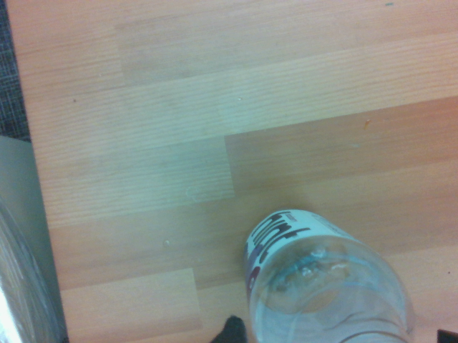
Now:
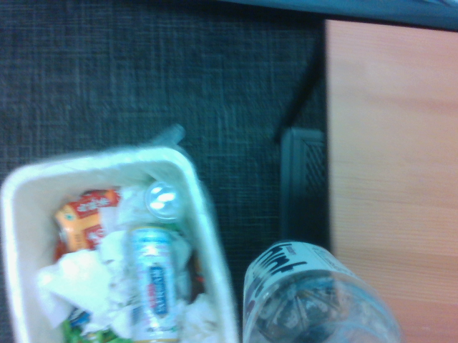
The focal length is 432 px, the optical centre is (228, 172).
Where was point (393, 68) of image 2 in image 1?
out of view
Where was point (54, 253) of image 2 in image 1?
out of view
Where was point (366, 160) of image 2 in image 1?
[57, 63]
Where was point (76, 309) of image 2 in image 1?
out of view
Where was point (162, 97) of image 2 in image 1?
out of view
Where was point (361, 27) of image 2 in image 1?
out of view
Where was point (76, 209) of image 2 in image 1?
out of view
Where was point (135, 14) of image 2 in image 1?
out of view
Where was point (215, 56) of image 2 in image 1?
out of view
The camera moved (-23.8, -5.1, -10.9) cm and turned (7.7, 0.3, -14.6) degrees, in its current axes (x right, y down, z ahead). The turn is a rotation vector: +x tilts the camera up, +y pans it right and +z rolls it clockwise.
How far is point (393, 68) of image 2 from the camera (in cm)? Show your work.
Same point in image 1: out of view, so can't triangulate
Depth ≈ 44.2 cm
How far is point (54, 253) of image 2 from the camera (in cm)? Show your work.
Same point in image 1: out of view, so can't triangulate
Depth ≈ 59.2 cm
